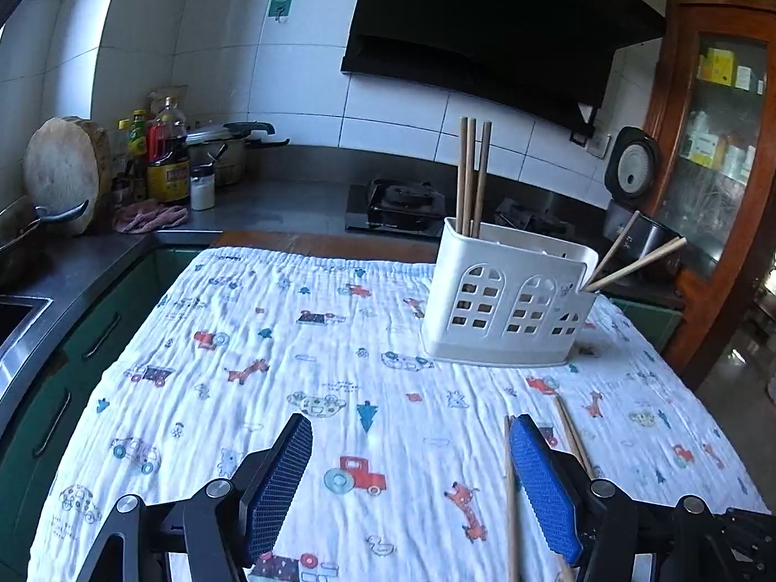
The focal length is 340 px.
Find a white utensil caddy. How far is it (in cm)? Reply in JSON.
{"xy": [507, 301], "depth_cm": 33.7}
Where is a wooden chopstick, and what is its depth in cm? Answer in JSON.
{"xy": [677, 244], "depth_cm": 25.8}
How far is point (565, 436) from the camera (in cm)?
30.6
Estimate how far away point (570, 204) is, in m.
1.20
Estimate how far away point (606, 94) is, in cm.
93.4
